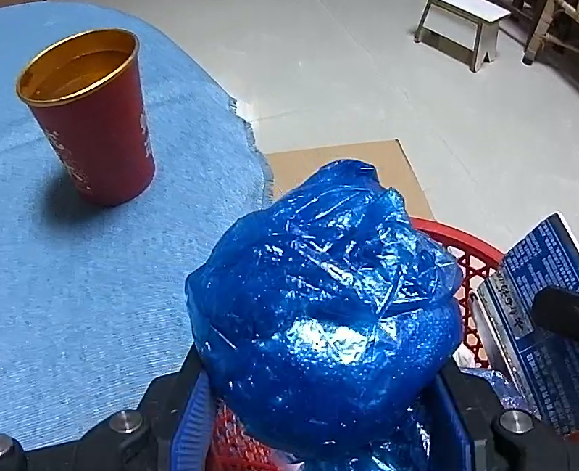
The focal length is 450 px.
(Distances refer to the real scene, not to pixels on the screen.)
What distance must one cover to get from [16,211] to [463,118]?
127.7 centimetres

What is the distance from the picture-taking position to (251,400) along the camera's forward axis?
0.089 metres

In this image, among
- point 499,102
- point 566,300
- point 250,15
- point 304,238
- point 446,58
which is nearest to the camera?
point 304,238

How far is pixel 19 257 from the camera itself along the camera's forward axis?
0.230 m

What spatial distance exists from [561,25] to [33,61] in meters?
1.821

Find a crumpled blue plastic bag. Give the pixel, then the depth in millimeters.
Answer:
(323, 305), 92 millimeters

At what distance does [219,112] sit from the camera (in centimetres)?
31.4

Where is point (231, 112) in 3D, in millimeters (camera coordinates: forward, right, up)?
(327, -44, 92)

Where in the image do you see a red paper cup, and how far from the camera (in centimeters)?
(92,117), 19.7 centimeters

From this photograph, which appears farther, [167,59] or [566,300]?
[167,59]

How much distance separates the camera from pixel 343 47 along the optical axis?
1.504 meters

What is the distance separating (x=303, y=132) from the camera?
1.222 meters

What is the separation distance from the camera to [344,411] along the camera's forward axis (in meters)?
0.085

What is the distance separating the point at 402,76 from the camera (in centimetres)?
139.3

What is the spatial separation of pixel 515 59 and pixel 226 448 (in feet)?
5.849

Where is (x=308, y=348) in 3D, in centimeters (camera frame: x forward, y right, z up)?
(8.7, 0.4, -2.3)

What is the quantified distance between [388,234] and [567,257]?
11.1 cm

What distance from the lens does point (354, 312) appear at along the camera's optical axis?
0.092 metres
